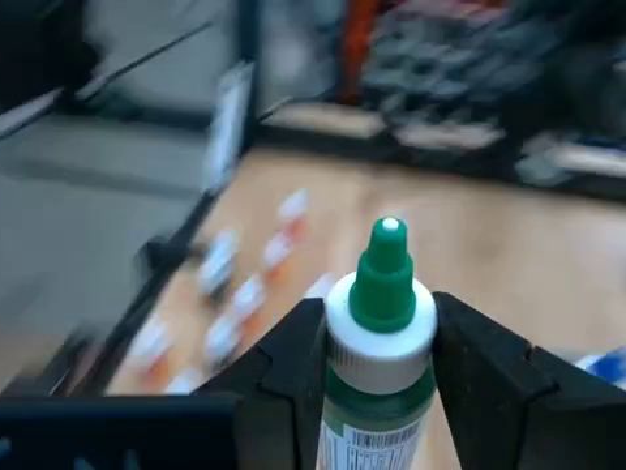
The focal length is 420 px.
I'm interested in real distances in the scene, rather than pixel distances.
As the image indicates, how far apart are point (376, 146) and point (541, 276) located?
27.4cm

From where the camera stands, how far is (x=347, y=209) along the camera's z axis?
1.613 ft

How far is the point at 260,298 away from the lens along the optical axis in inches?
14.57

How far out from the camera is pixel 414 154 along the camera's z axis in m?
0.569

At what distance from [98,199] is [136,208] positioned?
0.172 m

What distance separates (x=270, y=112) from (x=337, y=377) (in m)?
0.599

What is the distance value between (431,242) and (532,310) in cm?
12.2

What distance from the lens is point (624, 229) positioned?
0.511 metres

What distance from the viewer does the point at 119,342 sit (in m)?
0.323

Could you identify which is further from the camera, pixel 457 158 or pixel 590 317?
pixel 457 158

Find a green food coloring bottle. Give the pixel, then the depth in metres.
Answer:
(377, 353), 0.088 metres

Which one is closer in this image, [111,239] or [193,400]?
[193,400]

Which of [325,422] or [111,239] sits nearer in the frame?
[325,422]

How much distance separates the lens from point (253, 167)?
0.546 meters

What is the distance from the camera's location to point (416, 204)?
51.3 centimetres

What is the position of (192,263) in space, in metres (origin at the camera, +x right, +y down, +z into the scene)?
(-0.111, 0.026, 0.397)

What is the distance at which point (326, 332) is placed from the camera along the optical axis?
93mm

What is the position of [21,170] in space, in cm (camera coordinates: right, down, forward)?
(-128.3, -28.5, 192.7)
